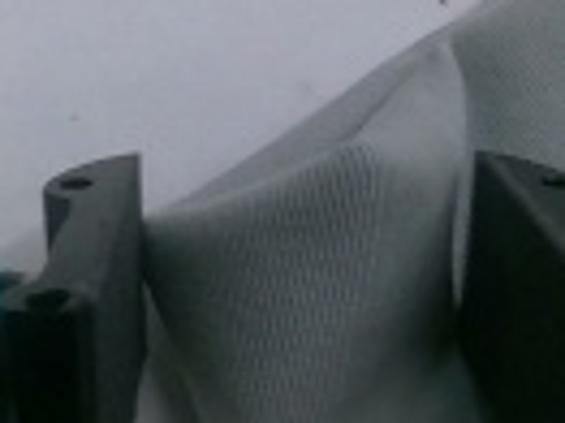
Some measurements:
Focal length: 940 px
Q1. How far is the point at (519, 248) from me, looking through this camera? A rough figure will do.
A1. 4 inches

Q2. How far is the point at (282, 92) from me, looking through this camera? A rough figure will do.
A2. 5 inches

Q3. How far is the point at (58, 239) from me, looking through this camera? A rough figure will do.
A3. 3 inches

Q4. How far is the point at (373, 282) from me, looking through this camera? A rough figure will do.
A4. 4 inches

